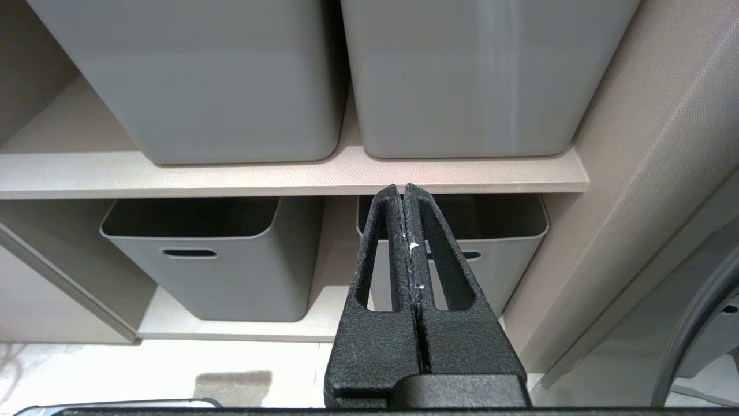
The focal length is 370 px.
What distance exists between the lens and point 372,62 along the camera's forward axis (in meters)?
0.32

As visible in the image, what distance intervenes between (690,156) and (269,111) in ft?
1.18

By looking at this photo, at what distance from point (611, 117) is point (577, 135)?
57 mm

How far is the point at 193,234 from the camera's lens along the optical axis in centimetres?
67.6

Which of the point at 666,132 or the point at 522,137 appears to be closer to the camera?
the point at 666,132

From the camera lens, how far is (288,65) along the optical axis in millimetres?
324

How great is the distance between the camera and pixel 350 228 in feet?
2.78

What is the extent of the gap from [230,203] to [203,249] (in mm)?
305

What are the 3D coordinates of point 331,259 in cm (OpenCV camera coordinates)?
(-8.9, 10.3, 79.4)

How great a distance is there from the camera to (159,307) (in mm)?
742

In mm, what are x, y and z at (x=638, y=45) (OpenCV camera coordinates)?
(217, -136, 300)

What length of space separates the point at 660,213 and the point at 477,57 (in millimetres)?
216

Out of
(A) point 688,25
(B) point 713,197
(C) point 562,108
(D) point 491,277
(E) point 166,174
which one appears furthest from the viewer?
(D) point 491,277

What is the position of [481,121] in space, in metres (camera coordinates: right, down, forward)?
(0.106, -0.088, 0.364)

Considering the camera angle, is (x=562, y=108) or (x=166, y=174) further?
(x=166, y=174)

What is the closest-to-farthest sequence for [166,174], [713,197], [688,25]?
[688,25]
[713,197]
[166,174]

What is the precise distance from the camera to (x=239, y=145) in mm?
402

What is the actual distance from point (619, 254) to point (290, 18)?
390mm

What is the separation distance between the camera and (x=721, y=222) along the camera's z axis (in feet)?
1.00

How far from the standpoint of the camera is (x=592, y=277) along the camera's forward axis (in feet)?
1.40

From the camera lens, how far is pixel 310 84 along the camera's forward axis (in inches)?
13.48

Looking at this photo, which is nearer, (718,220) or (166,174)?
(718,220)

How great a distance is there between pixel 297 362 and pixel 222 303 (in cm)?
18.0
